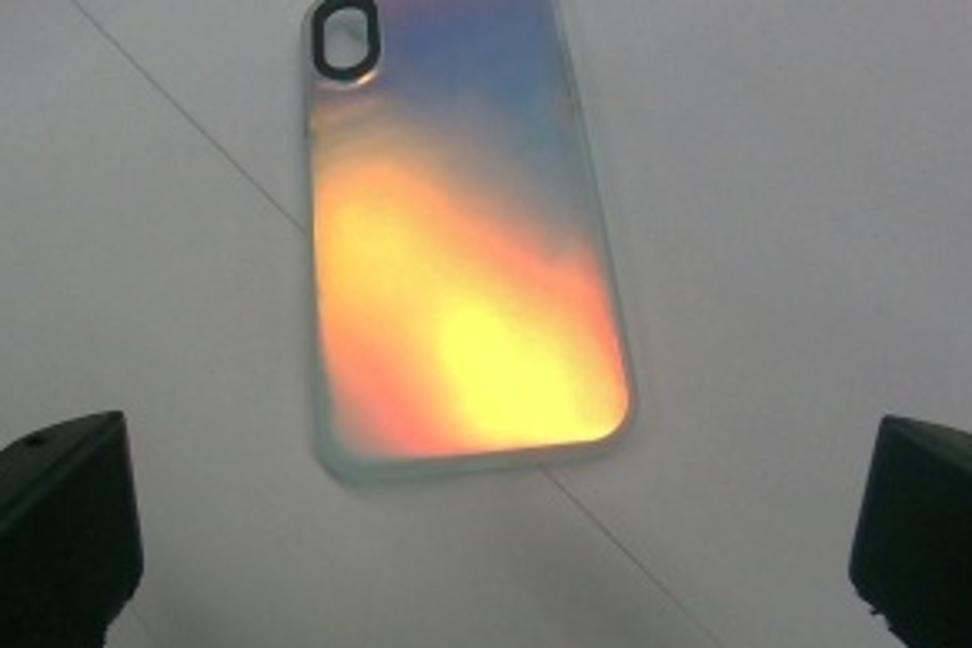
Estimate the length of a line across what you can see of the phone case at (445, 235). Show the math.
Real size ≈ 7.6 cm
Endpoints: (315, 240), (602, 230)
Size in the image = √((602 − 315)² + (240 − 230)²) = 287 px
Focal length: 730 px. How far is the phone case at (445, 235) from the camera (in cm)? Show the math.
Depth = focal length × real size ÷ size in the image = 730 × 7.6 ÷ 287 = 19.3 cm
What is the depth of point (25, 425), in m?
0.186
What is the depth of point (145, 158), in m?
0.211
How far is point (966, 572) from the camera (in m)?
0.076
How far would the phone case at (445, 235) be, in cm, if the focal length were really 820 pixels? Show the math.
Depth = focal length × real size ÷ size in the image = 820 × 7.6 ÷ 287 = 21.7 cm
